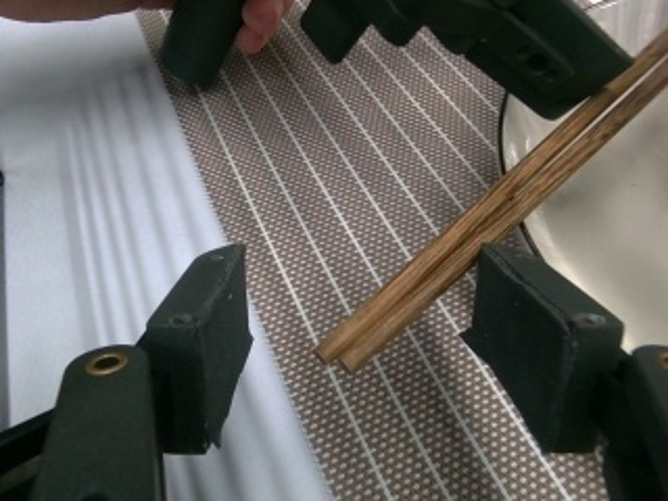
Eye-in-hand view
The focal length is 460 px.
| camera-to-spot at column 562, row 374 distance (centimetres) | 7 |
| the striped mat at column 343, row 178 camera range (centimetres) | 16 |
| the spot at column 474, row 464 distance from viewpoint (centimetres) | 11 |
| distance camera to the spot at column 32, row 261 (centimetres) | 15 |
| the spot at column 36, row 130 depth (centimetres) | 18 |
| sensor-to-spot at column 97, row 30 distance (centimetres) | 22 |
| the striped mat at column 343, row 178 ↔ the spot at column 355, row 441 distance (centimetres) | 9 |
